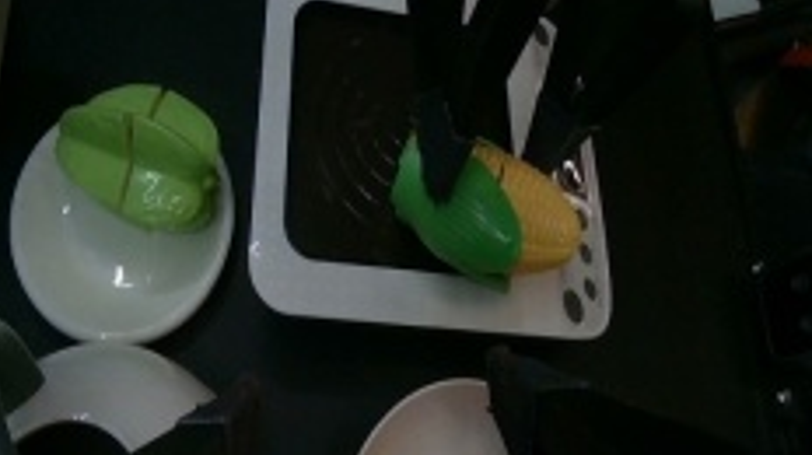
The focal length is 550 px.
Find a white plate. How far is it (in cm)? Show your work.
Location: (92, 274)
Opposite edges: (12, 222), (222, 262)
Size in the image = √((222 − 12)² + (262 − 222)²) = 214 px
Actual size ≈ 9.5 cm
Distance from the camera = focal length × actual size / size in the image = 550 × 9.5 / 214 = 24.4 cm
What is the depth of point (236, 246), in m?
0.276
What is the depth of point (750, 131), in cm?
130.8
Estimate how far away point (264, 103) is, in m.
0.266
